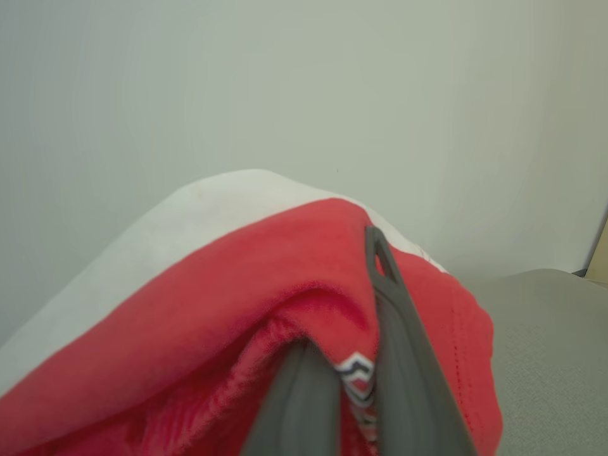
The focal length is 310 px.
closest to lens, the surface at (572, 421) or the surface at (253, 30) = surface at (572, 421)
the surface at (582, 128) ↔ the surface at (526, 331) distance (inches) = 23.3
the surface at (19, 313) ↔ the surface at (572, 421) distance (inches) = 36.8
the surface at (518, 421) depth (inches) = 13.7
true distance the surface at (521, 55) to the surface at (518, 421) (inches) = 27.9
